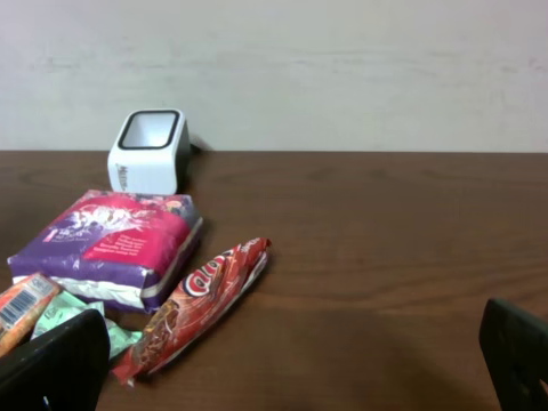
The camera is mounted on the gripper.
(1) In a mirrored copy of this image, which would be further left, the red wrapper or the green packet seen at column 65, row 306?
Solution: the red wrapper
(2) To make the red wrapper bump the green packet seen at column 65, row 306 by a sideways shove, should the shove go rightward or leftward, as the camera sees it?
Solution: leftward
